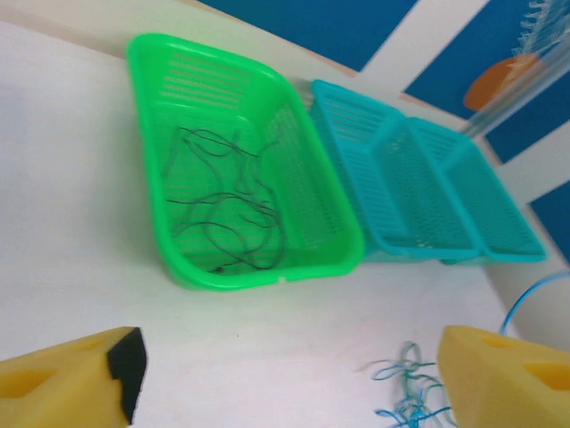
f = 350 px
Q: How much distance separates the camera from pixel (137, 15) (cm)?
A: Estimated at 51.2 cm.
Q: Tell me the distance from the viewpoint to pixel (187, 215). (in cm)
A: It's roughly 44.7 cm from the lens.
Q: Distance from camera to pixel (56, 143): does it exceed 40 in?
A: No.
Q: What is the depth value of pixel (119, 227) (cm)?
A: Pixel (119, 227) sits about 39.9 cm away.
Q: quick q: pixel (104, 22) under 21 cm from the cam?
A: No.
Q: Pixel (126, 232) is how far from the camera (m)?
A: Around 0.400 m.
